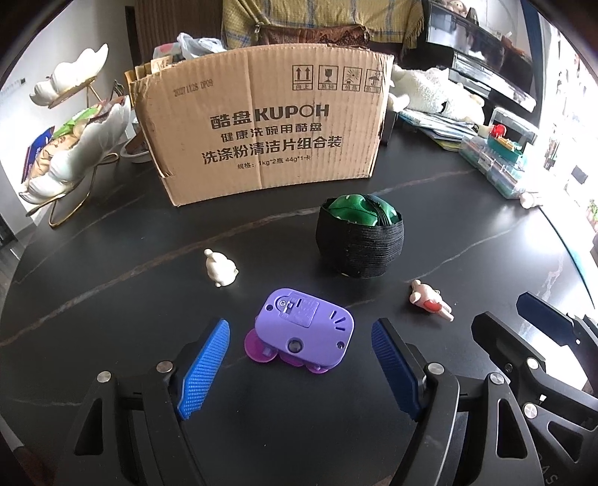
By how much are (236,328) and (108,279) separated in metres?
0.155

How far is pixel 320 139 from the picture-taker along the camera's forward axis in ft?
0.660

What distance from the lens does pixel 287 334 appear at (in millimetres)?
127

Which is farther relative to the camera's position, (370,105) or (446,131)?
(446,131)

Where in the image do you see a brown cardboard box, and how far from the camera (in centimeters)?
[262, 127], 18.0 centimeters

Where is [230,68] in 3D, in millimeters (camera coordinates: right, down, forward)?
(-54, -149, 127)

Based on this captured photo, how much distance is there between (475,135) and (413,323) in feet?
1.583

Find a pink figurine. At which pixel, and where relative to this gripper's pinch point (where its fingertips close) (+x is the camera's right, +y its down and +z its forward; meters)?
(430, 301), offset (0.096, -0.005, 0.017)

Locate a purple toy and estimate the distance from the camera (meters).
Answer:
(305, 329), 0.128 meters

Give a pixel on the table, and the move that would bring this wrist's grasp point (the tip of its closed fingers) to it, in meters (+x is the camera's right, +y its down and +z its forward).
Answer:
(112, 299), offset (-0.178, 0.003, 0.034)

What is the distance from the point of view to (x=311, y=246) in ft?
0.646

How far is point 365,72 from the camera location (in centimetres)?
14.5

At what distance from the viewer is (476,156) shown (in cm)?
28.6

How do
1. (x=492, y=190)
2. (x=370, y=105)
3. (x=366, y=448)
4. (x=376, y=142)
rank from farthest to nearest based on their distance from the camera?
1. (x=492, y=190)
2. (x=376, y=142)
3. (x=370, y=105)
4. (x=366, y=448)

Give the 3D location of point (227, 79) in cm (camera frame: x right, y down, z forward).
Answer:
(-5.7, -14.3, 13.5)

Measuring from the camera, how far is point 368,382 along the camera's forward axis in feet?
0.430

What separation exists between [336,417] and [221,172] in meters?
0.230

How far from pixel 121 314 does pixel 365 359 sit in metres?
0.204

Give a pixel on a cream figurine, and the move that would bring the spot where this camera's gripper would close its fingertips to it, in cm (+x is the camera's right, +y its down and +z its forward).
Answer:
(221, 268), offset (-5.6, -2.9, 2.8)

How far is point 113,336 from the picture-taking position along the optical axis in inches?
5.66

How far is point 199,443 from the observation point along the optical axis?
105mm

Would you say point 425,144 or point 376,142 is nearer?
point 376,142
